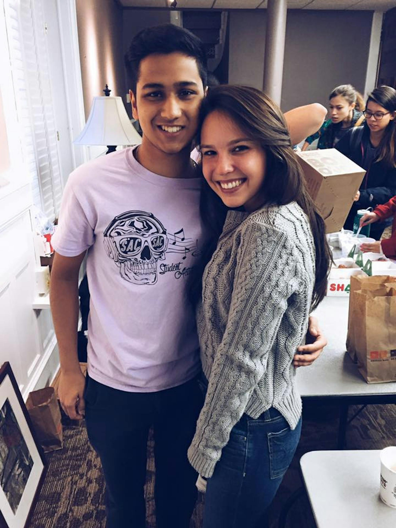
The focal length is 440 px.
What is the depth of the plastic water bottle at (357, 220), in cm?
238.9
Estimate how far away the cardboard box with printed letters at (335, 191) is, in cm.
154.2
